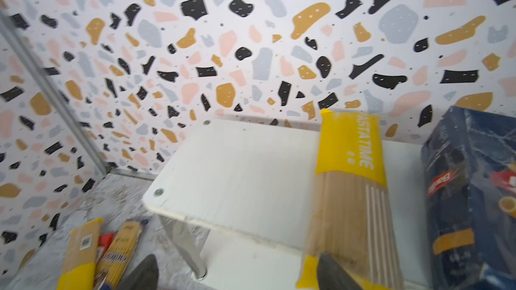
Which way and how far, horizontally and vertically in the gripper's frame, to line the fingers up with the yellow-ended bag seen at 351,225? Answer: right by 11.3 centimetres, down by 6.9 centimetres
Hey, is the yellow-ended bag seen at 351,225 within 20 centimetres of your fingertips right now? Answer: yes
